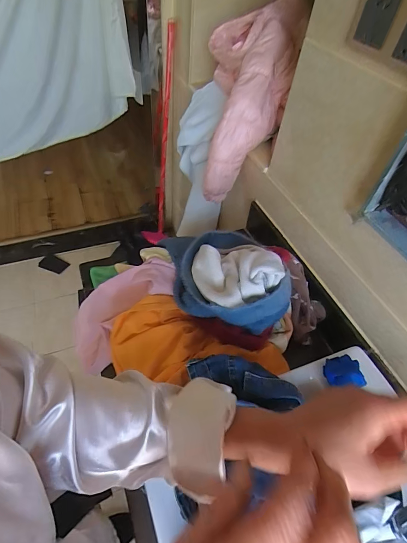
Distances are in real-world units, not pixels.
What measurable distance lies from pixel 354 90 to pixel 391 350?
1.495 feet

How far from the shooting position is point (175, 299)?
66.1cm

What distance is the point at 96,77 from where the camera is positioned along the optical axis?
0.965 m

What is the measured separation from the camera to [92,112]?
3.954 ft

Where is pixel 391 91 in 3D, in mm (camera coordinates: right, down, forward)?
(273, -261, 461)

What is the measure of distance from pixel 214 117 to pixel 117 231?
101.6 cm

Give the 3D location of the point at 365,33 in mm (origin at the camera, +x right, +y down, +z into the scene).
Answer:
(238, -350, 468)

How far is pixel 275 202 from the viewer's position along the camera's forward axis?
814 mm

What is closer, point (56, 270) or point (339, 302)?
point (339, 302)

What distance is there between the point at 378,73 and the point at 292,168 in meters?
0.278

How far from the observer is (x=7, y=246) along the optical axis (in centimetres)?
163.4

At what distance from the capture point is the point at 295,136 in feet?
2.276

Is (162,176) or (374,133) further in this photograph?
(162,176)

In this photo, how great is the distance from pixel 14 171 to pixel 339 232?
2028mm

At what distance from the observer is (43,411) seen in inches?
9.95

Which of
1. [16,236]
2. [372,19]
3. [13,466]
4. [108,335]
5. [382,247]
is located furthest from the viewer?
[16,236]

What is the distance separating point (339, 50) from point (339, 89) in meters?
0.059

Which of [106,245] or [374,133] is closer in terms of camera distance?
[374,133]

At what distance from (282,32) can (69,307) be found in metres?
1.373

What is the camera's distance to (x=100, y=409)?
0.873 feet

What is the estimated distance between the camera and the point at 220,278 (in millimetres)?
585

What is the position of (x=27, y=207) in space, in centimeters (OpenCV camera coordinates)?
(-105.2, -38.3, 185.6)

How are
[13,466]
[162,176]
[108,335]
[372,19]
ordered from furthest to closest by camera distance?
[162,176]
[108,335]
[372,19]
[13,466]
